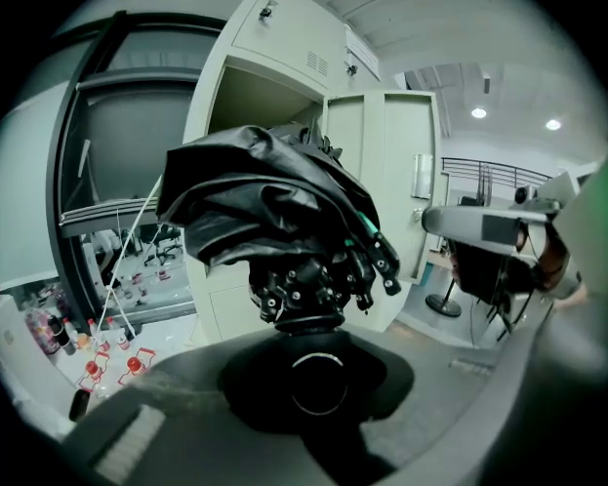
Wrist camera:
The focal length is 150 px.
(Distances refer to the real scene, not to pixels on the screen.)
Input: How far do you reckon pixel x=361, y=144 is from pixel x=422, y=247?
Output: about 0.242 m
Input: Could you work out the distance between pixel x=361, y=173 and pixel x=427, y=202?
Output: about 0.143 m
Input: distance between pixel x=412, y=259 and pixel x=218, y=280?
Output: about 0.374 m
